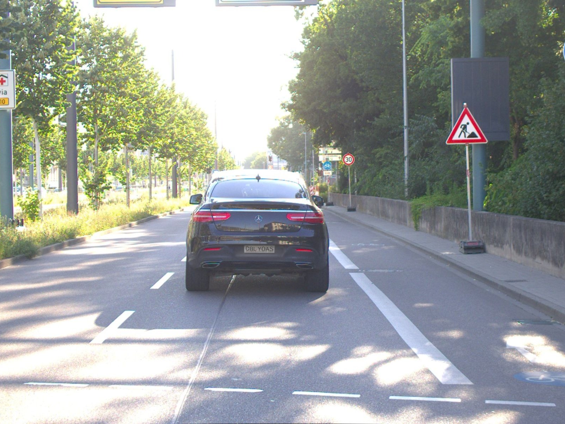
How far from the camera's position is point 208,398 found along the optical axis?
887 cm

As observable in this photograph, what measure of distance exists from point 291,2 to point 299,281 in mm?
12364

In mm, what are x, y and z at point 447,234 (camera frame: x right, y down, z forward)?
(4287, 584, 31557)

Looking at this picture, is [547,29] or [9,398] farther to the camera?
[547,29]

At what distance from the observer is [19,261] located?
21866 millimetres

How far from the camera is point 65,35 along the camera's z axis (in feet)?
104

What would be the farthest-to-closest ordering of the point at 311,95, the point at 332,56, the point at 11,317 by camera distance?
the point at 311,95, the point at 332,56, the point at 11,317

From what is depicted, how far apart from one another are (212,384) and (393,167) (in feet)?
157

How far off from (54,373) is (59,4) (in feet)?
79.0

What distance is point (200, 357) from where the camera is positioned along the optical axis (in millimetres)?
11048

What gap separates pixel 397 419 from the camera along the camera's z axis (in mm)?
8266

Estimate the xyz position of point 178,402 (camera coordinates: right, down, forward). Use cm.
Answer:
(-75, 137, 875)

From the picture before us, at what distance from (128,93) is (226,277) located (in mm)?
27117

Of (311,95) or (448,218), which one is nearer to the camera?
(448,218)

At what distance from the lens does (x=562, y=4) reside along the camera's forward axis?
812 inches

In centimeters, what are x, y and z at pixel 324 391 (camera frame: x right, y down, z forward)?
(32, 136, 922)

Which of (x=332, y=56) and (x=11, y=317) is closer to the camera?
(x=11, y=317)

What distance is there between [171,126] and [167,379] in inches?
2076

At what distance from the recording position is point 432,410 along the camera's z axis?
28.1 ft

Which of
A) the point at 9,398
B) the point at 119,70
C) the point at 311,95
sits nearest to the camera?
the point at 9,398

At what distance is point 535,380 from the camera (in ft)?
32.8

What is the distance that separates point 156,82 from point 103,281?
34021 millimetres

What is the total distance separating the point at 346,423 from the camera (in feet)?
26.6
